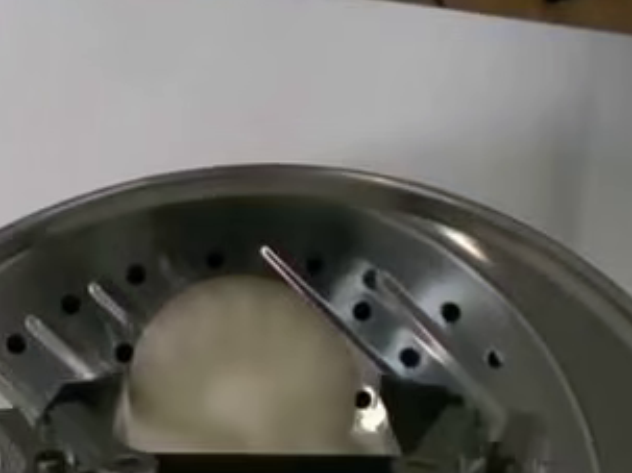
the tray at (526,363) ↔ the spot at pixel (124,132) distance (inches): 9
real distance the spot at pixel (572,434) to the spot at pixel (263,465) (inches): 6
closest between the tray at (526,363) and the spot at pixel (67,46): tray at (526,363)
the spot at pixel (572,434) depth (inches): 11
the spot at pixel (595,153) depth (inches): 17
